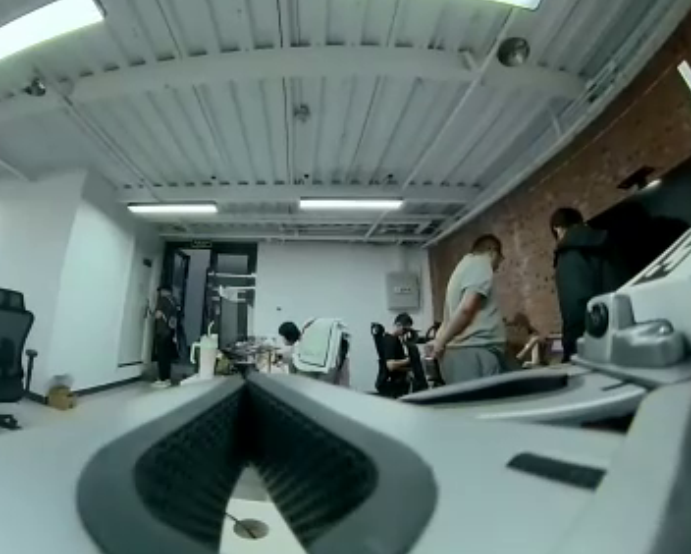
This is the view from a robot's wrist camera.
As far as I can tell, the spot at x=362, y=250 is 496 cm from the camera.
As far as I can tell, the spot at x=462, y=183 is 405 cm from the camera.
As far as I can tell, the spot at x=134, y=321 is 397 cm from the camera.
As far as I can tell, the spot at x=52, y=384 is 214 cm from the camera.
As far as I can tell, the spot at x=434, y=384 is 283 cm from the camera.
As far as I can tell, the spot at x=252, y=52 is 161 cm from the camera.
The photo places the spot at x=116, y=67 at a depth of 139 cm.
